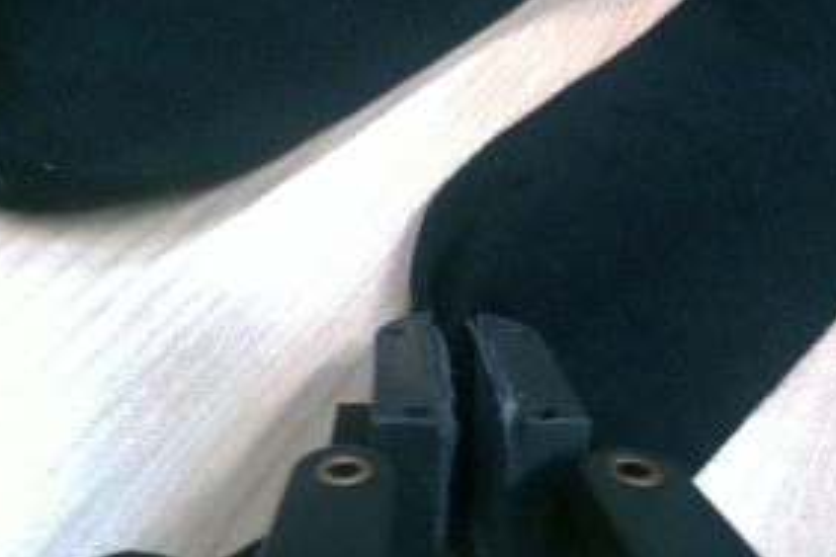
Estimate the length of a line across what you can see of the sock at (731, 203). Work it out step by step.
Actual size ~ 7.5 cm
Edges: (604, 66), (834, 314)
Apparent size = sqrt((834 - 604)**2 + (314 - 66)**2) = 338 px
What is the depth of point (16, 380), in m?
0.102
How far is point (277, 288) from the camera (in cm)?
11.6
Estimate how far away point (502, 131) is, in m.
0.140
